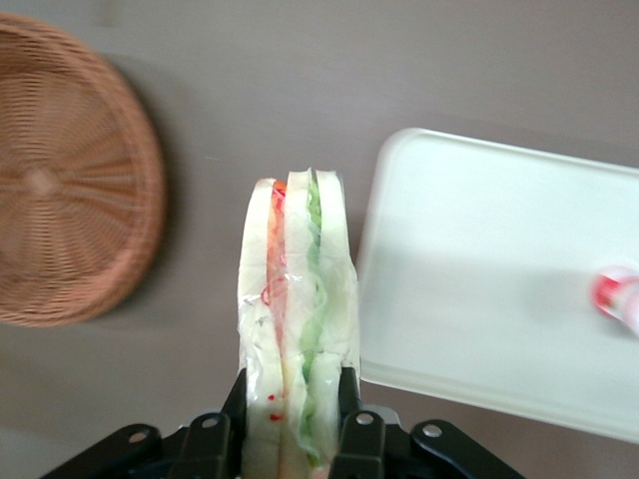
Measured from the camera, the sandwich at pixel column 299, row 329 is 5.0 inches away.
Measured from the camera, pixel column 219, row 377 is 17.5 inches away.
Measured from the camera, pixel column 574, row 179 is 14.4 inches away.
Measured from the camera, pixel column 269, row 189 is 6.1 inches away.
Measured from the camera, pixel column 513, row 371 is 16.0 inches away.
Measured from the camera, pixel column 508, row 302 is 15.5 inches away.
